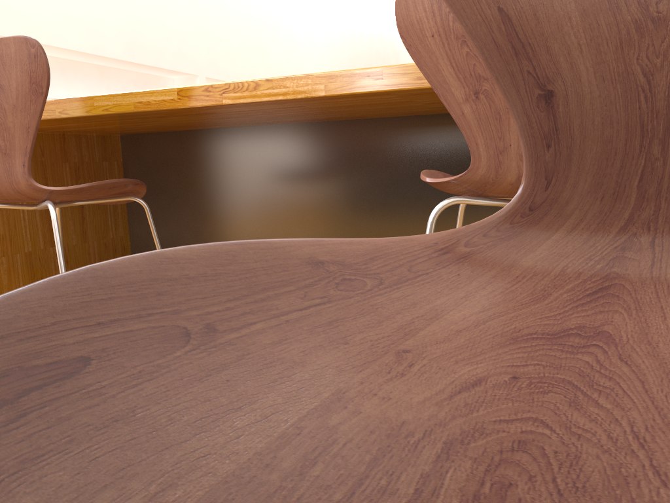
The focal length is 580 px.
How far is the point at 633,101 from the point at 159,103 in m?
1.25

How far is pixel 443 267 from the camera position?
25 cm

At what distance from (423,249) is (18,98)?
3.86 feet

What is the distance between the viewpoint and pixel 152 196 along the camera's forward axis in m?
2.28

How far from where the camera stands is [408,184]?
1.90 m

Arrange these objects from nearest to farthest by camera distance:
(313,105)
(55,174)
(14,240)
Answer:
(313,105)
(14,240)
(55,174)

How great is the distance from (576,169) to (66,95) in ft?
11.7

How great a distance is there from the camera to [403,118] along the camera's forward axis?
6.14 ft

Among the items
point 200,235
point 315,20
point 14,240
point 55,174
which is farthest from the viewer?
point 315,20

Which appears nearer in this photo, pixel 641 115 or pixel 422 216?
pixel 641 115

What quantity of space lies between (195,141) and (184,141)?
50 millimetres

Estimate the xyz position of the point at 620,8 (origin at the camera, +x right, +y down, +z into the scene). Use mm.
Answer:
(119, -101, 242)

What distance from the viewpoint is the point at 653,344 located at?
182 mm

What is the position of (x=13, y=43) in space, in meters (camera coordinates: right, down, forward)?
(-0.63, -0.41, 1.14)

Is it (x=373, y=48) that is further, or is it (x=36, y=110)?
(x=373, y=48)

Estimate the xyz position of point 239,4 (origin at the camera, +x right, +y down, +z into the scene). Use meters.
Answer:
(-0.76, -1.96, 4.62)

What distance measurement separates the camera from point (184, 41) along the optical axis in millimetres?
3958

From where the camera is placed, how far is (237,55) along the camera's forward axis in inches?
181

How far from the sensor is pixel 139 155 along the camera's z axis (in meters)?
2.27

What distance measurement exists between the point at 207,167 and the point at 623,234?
80.3 inches

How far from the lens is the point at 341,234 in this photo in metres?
2.02

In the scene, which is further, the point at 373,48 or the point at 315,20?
the point at 373,48

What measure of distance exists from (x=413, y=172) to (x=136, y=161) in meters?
1.11
